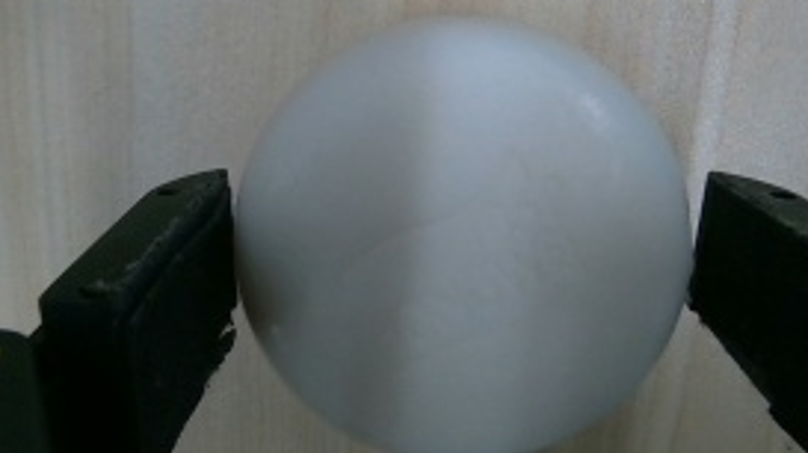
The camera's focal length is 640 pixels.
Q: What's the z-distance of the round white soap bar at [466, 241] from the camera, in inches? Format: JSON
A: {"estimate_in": 2.9}
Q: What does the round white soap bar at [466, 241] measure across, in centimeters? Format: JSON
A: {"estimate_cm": 5.4}
